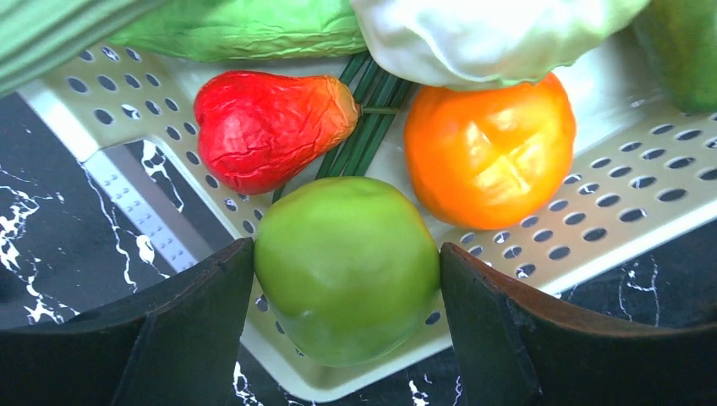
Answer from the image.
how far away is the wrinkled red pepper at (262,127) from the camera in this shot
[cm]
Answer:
16
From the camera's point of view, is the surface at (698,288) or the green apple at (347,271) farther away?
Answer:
surface at (698,288)
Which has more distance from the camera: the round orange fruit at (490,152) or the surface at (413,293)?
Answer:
round orange fruit at (490,152)
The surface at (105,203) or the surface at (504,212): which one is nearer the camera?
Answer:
surface at (504,212)
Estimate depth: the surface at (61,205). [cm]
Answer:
24
